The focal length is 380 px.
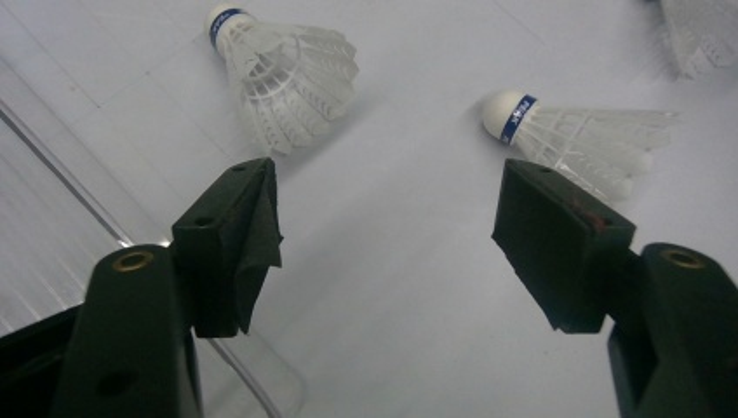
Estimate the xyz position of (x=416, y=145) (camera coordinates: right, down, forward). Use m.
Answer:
(0.025, -0.034, 0.203)

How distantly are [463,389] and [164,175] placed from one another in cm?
17.6

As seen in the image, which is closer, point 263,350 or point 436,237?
point 263,350

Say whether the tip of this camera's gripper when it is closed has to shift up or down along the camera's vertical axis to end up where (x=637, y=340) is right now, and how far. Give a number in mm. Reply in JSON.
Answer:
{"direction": "down", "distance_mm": 28}

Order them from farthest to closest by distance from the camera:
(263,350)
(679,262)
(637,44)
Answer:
(637,44) > (263,350) > (679,262)

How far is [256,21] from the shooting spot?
18.3 cm

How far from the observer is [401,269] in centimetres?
18.5

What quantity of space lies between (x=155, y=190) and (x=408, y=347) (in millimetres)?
143

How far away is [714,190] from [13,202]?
0.36 meters

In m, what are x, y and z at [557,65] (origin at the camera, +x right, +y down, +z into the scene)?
(0.113, -0.086, 0.224)

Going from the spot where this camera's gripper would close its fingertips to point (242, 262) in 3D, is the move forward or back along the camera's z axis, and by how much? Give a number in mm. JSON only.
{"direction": "back", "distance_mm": 24}

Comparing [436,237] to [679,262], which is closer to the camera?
[679,262]

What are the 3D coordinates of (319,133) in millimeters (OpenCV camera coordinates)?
(-26, -40, 199)

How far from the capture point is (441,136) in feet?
0.67

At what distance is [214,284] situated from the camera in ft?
0.25

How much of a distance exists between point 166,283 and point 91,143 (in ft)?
0.54

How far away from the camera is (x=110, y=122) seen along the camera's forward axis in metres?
0.19

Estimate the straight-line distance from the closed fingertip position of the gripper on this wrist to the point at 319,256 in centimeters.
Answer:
8.5

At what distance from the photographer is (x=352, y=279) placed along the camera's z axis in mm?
182

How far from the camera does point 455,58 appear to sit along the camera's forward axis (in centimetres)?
21.9

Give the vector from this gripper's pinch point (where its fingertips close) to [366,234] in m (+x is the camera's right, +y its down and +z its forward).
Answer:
(-0.006, 0.017, 0.080)

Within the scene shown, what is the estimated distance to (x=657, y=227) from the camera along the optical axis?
0.670 feet

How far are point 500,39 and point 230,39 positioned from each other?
0.15 meters

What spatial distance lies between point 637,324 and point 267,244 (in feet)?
0.27

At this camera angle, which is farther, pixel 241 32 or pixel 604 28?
pixel 604 28

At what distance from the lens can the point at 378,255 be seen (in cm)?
18.6

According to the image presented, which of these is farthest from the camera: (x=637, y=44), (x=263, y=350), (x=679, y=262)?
(x=637, y=44)
